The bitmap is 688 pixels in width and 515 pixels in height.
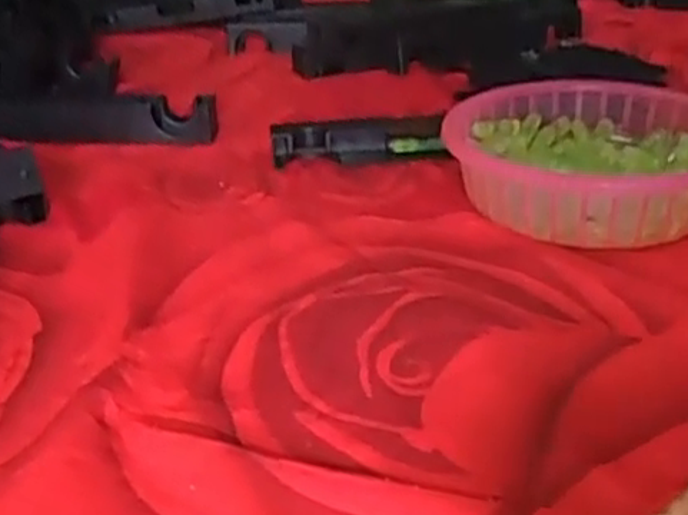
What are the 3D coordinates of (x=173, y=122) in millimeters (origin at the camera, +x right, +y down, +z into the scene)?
(-117, -93, 656)

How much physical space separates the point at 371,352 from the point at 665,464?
132mm

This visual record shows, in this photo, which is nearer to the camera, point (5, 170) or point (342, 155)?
point (5, 170)

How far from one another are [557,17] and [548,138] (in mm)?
307

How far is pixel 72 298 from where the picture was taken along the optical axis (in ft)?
1.492

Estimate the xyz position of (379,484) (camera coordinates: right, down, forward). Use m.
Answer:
(0.013, 0.080, 0.332)

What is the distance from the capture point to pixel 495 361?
0.395 metres

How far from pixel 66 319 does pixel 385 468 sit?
18.1cm

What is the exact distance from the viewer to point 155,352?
41.4 cm

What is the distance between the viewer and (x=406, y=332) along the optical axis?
0.425 metres

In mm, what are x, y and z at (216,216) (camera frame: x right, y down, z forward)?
(-73, -23, 548)

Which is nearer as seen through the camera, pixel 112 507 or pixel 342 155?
pixel 112 507

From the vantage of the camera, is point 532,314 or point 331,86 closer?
point 532,314

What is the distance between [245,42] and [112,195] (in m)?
0.355

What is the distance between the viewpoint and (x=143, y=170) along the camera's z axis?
0.591 meters

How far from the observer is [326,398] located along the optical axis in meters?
0.383

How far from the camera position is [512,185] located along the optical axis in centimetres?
48.4

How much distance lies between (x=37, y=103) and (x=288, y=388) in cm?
35.6

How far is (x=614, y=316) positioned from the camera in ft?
1.418

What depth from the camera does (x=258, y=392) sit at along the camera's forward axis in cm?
38.6

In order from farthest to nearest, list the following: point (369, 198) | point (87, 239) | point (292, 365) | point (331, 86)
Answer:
point (331, 86)
point (369, 198)
point (87, 239)
point (292, 365)

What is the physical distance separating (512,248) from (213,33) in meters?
0.487

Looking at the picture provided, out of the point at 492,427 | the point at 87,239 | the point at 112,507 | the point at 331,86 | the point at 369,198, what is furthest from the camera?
the point at 331,86
